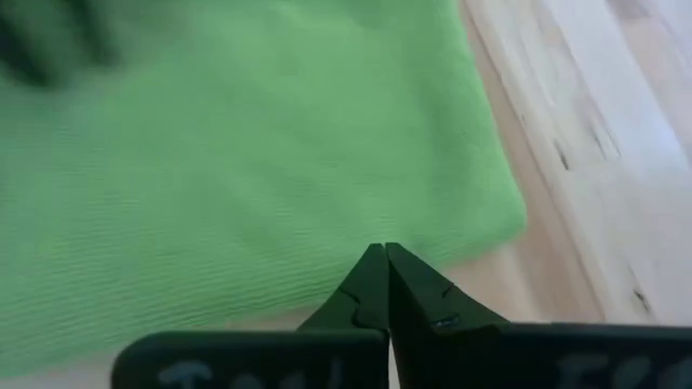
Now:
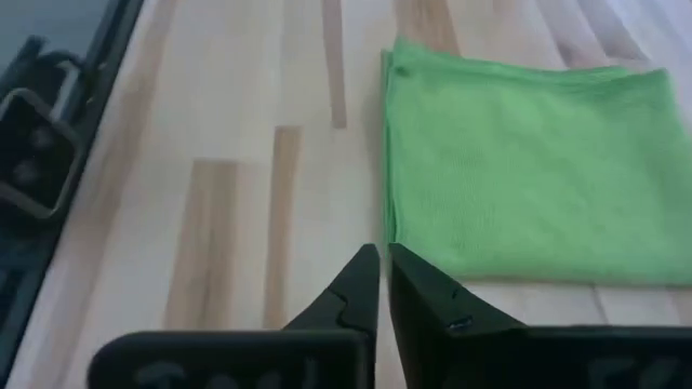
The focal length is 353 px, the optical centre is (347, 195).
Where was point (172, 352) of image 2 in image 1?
on the gripper
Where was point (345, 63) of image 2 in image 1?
out of view
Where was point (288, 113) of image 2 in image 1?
out of view
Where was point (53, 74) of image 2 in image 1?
out of view
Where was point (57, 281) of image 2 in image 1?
out of view
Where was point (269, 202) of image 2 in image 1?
out of view
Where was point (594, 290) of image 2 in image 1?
hidden
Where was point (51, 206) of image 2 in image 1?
out of view
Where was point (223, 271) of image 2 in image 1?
out of view
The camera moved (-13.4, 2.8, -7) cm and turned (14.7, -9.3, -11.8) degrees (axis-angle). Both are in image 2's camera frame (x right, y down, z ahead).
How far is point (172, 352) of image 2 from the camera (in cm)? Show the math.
Match in image 1: it moves with the camera, so can't triangulate
Estimated depth ≈ 3.5 cm
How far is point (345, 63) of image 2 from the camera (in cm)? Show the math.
Match in image 1: out of view, so can't triangulate
Estimated depth ≈ 24.7 cm
